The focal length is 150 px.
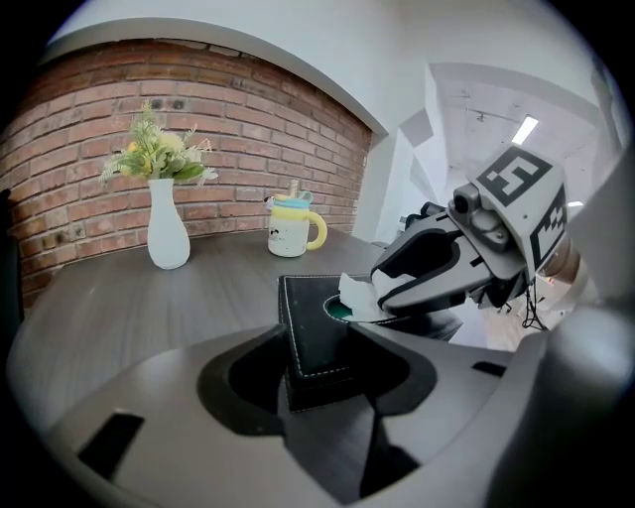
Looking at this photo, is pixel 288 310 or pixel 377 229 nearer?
pixel 288 310

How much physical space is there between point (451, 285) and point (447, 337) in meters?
0.07

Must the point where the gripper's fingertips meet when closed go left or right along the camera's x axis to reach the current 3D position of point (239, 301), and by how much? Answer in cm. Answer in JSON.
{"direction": "left", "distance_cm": 15.0}

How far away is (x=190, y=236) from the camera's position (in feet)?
1.43

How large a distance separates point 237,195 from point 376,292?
57.0 cm

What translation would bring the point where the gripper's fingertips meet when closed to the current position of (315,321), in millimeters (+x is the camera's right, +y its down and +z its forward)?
(-11, 5, 11)

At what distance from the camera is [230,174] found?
45.4 cm

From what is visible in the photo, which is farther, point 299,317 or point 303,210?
point 303,210

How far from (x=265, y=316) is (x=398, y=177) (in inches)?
46.52

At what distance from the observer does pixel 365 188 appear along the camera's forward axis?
0.99 meters

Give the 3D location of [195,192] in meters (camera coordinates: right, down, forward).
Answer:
(-0.408, -0.203, 0.398)

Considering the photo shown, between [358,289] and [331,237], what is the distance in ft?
1.76

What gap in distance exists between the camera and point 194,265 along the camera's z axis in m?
0.31

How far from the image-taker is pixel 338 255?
51.0 centimetres

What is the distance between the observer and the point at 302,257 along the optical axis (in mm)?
452

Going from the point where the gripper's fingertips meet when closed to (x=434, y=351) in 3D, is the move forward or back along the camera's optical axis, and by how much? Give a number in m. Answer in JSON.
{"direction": "back", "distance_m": 0.063}

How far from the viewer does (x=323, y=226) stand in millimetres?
410

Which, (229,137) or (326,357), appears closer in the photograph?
(326,357)

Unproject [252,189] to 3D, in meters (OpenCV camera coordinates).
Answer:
(-0.257, -0.254, 0.532)

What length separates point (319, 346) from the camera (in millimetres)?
98

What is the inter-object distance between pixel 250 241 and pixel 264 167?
0.996ft

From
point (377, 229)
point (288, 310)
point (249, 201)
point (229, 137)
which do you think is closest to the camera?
point (288, 310)

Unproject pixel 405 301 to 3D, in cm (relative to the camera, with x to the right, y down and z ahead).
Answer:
(7.4, 4.1, 11.5)

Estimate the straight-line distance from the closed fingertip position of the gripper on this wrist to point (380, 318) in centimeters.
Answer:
5.9

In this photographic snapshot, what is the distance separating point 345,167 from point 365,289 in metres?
0.88

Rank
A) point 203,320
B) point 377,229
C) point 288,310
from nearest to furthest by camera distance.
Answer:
point 288,310 → point 203,320 → point 377,229

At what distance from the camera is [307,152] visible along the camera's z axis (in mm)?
622
